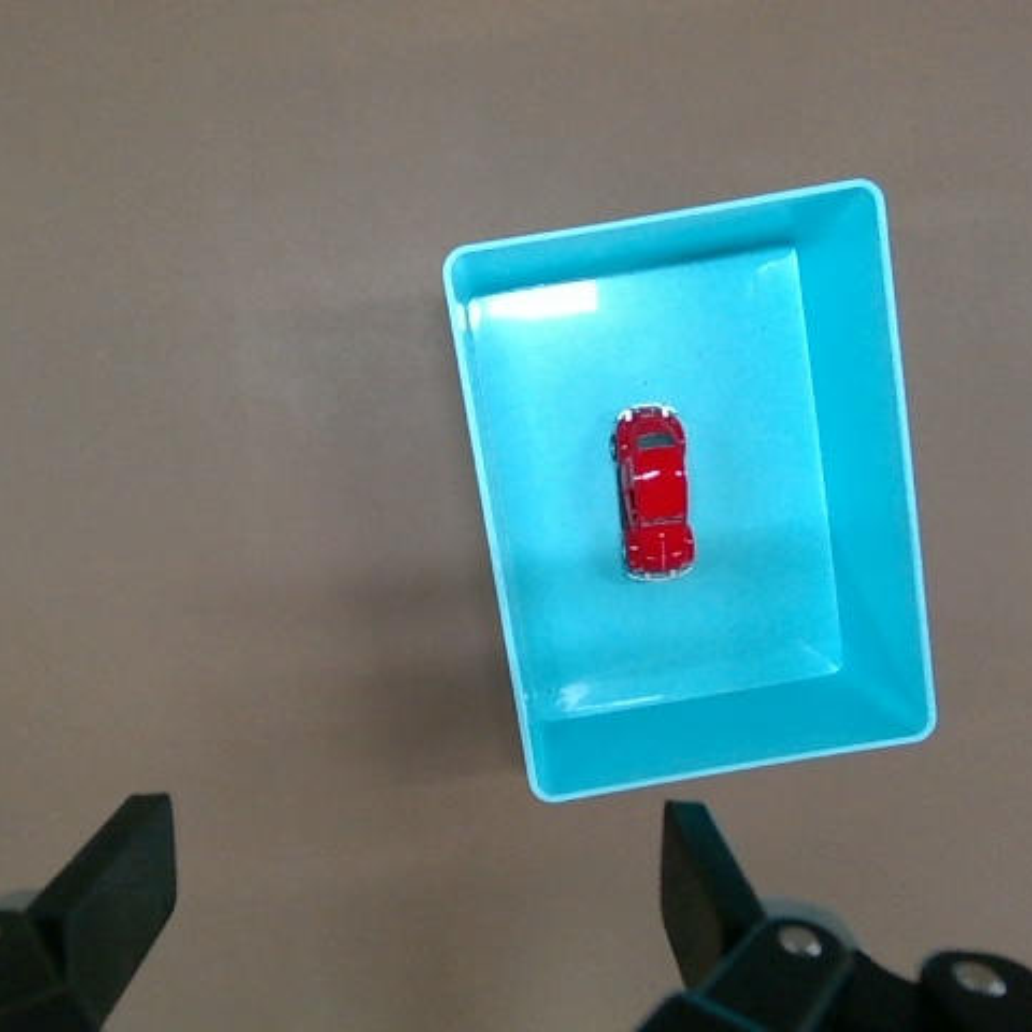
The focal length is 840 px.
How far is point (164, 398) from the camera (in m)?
0.549
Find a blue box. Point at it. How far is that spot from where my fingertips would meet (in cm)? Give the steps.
Where the fingertips would meet: pixel (425, 822), depth ≈ 16.4 cm
Blue box: pixel (884, 497), depth ≈ 49.2 cm
Forward = object depth − fingertip depth = 49.2 − 16.4 = 32.8 cm
Right of the fingertips ≈ 25.1 cm
Down from the fingertips ≈ -7.3 cm
Distance = √(forward² + right² + down²) = √(32.8² + 25.1² + (-7.3)²) = 41.9 cm
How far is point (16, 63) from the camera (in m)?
0.522
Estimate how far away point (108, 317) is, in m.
0.542
